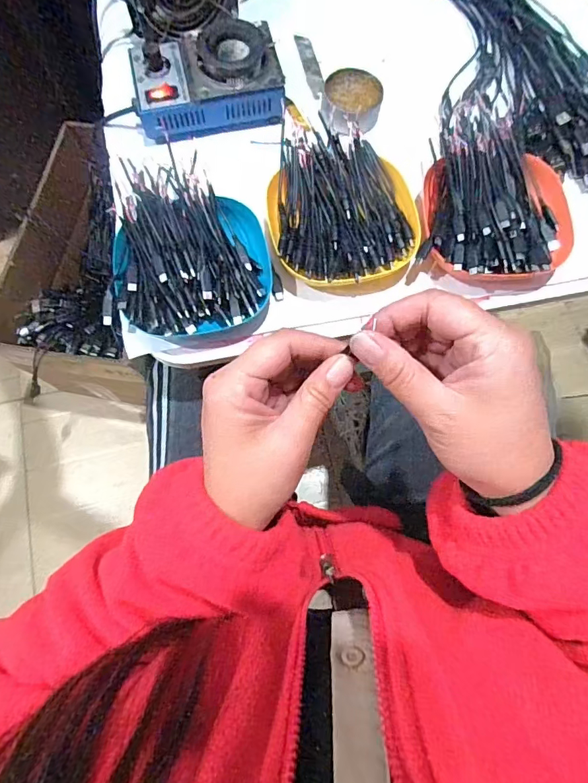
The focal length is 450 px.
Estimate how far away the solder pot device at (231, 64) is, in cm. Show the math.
Edge pixels: (134, 89), (279, 65)
Physical size ≈ 15.2 cm
Size in the image = √((279 - 134)² + (89 - 65)²) = 147 px
Depth = focal length × physical size / size in the image = 450 × 15.2 / 147 = 46.5 cm
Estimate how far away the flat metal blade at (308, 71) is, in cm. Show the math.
Edge pixels: (298, 35), (318, 100)
Physical size ≈ 7.8 cm
Size in the image = √((318 - 298)² + (100 - 35)²) = 68 px
Depth = focal length × physical size / size in the image = 450 × 7.8 / 68 = 51.6 cm
